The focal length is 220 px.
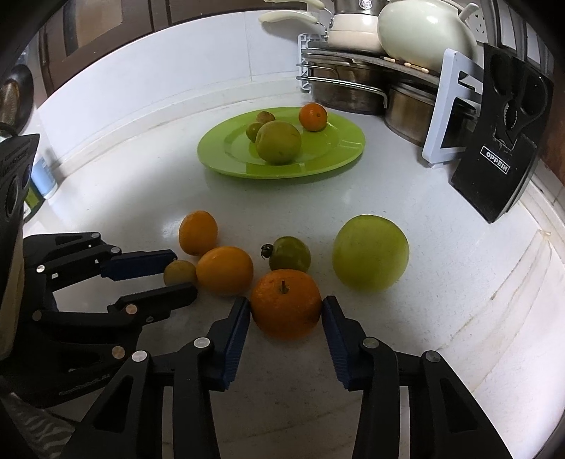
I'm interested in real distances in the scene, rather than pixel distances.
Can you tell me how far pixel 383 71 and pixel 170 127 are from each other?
452 millimetres

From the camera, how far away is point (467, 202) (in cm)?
19.4

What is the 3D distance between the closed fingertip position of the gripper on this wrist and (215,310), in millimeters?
51

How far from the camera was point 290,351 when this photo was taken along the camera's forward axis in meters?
0.119

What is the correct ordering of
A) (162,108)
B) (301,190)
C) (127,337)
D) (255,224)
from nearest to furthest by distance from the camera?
(127,337) < (255,224) < (301,190) < (162,108)

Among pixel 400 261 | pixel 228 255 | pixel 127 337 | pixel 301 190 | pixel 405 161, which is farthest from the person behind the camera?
pixel 405 161

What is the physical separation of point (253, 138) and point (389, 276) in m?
0.241

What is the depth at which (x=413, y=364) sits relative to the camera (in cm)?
6.2

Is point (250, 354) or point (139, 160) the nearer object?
point (250, 354)

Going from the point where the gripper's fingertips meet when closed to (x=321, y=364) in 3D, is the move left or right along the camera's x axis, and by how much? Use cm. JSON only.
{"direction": "right", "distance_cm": 2.0}

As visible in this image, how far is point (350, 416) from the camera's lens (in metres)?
0.091

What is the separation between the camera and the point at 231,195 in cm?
21.1

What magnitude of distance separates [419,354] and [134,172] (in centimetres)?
40.9

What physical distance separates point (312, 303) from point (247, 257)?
51 millimetres

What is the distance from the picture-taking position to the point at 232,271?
126 millimetres

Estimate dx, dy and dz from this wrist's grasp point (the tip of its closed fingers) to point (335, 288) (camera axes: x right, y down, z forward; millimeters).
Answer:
(33, -4, 14)

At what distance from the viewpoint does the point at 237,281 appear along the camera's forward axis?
0.127 m

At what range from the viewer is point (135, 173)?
0.267m

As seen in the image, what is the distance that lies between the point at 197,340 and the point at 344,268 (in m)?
0.087

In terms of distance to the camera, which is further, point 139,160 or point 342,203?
point 139,160

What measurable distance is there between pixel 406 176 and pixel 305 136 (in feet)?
0.481

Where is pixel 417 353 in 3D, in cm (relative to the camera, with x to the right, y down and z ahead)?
(8.5, 7.3, 10.9)

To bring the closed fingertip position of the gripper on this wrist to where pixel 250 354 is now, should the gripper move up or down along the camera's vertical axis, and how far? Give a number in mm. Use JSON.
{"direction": "down", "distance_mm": 32}

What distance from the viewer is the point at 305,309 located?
103 mm

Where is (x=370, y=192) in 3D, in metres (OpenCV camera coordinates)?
(0.085, -0.049, 0.204)

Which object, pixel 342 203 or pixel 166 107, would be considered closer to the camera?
pixel 342 203

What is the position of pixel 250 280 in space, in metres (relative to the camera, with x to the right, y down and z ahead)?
(-0.022, 0.024, 0.133)
